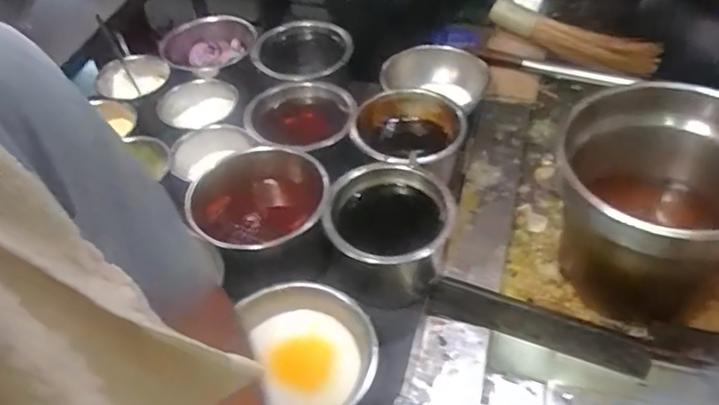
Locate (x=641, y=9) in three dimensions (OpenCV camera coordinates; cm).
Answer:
(57.8, -39.6, 122.2)

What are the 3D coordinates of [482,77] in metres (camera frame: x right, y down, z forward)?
(0.215, -0.218, 1.045)

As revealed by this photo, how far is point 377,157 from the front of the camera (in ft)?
2.615

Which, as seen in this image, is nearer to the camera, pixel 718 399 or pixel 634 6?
pixel 718 399

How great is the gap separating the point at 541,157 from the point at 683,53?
1.533ft

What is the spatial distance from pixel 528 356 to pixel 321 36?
63.4cm

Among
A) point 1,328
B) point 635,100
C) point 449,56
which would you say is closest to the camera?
point 1,328

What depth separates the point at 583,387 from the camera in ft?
2.241

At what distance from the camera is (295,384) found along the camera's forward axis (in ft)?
2.185

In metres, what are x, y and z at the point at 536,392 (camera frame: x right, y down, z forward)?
(0.207, 0.222, 0.695)

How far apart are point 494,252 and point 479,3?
22.61 inches

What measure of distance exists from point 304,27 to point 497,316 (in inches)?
23.25

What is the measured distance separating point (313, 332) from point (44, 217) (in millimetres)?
523

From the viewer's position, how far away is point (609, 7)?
4.296 feet

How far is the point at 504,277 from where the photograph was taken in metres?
0.783

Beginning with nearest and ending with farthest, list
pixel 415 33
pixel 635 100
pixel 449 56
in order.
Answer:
pixel 635 100
pixel 449 56
pixel 415 33

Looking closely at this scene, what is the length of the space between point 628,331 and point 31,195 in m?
0.679

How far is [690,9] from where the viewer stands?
1117 millimetres

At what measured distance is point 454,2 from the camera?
1.170m

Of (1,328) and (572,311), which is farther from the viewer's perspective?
(572,311)

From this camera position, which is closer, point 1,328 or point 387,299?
point 1,328

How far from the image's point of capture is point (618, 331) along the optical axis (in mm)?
700

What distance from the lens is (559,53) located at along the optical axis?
42.88 inches
